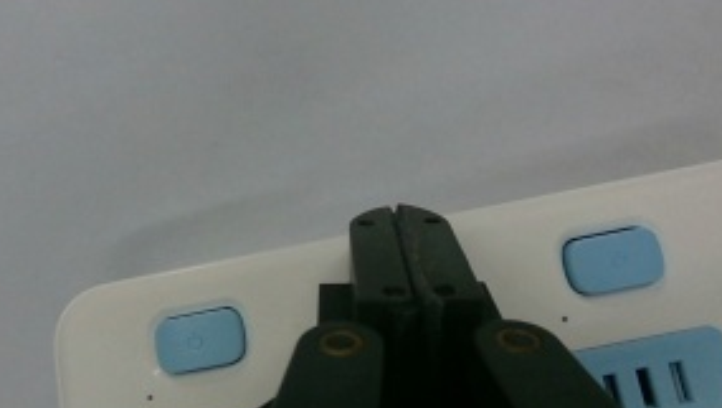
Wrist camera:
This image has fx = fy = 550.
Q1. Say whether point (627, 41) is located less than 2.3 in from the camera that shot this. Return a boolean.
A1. False

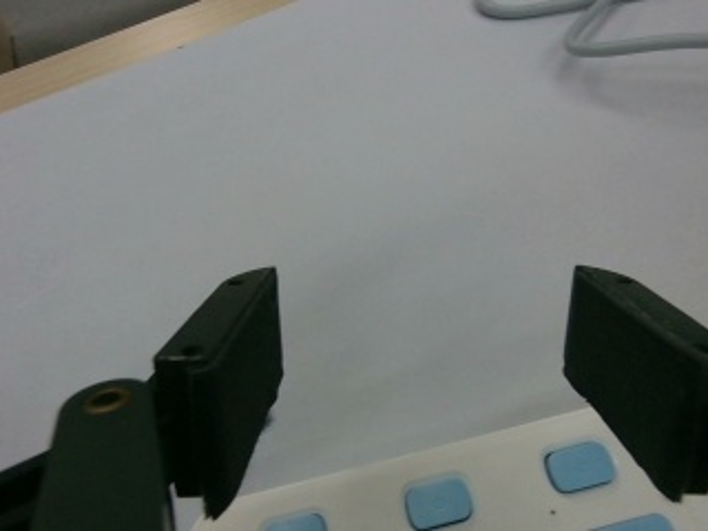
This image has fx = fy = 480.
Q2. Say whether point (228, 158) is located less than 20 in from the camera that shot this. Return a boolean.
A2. True

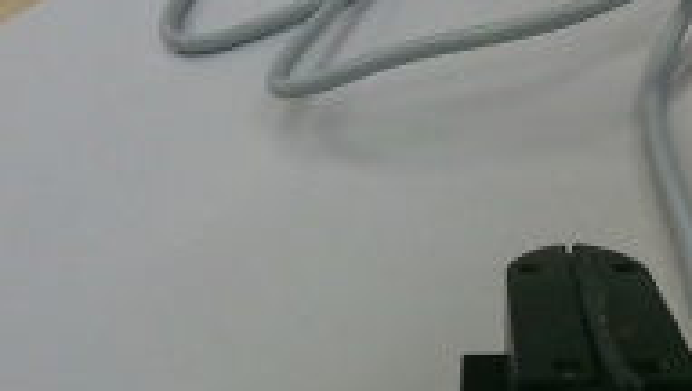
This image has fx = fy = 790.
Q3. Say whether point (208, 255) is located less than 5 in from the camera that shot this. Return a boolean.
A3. False

